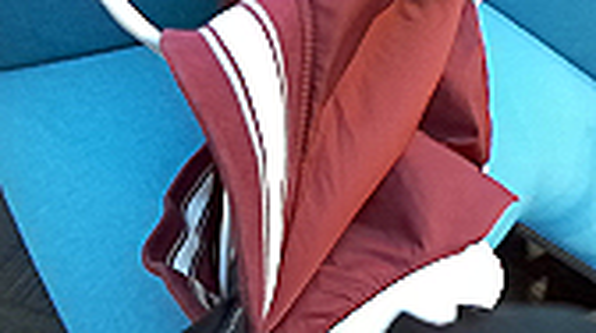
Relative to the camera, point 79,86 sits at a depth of 347 millimetres.
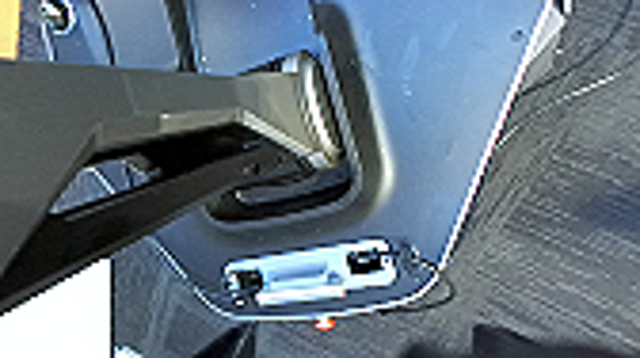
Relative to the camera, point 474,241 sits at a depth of 601 millimetres.
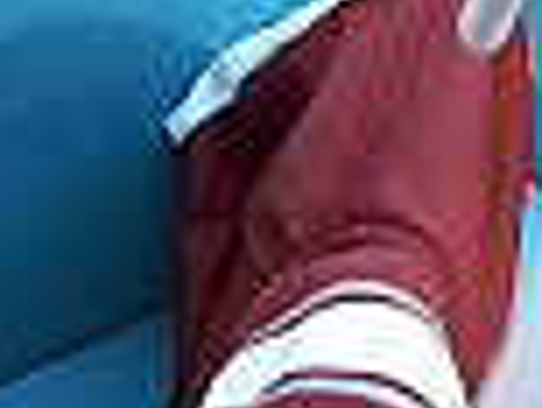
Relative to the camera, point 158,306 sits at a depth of 510 millimetres.
